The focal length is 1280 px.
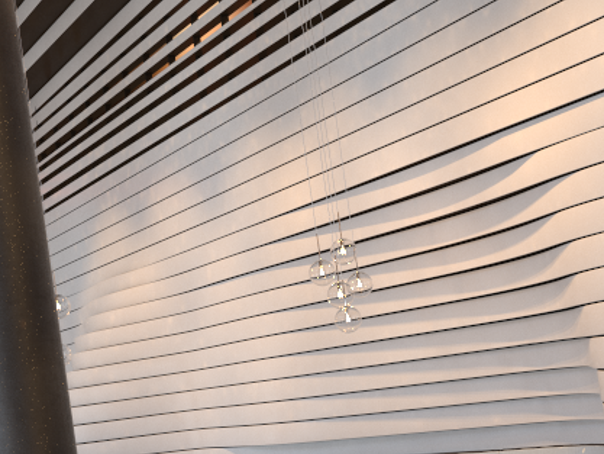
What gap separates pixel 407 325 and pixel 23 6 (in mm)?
6155

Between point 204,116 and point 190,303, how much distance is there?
68.5 inches

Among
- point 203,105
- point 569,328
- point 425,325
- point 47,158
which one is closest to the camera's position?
point 569,328

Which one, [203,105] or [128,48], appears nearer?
[203,105]

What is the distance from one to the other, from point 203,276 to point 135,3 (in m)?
2.86

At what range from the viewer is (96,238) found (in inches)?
539

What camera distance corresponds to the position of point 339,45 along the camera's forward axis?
9.06m

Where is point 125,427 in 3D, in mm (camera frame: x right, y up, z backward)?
(-1683, -1899, -11993)

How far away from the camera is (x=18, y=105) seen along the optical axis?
189 inches

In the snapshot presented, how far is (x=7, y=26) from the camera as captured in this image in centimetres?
485

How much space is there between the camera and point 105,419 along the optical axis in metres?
12.2

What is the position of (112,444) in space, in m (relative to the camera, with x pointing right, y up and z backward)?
(-1.81, -2.07, -11.99)

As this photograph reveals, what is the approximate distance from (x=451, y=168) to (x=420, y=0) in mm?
1058

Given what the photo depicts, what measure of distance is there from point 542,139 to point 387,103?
155 centimetres

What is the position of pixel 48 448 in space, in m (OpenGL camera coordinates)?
(-0.93, -0.81, -4.60)

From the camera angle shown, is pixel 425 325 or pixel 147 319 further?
pixel 147 319

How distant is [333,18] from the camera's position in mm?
9104

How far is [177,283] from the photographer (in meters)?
11.8

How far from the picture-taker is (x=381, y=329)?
30.7 ft

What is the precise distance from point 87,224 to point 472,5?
7115mm

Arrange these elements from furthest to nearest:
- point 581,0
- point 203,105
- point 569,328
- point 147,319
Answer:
1. point 147,319
2. point 203,105
3. point 569,328
4. point 581,0

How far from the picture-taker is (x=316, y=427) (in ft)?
33.0

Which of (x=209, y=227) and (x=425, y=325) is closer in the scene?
(x=425, y=325)
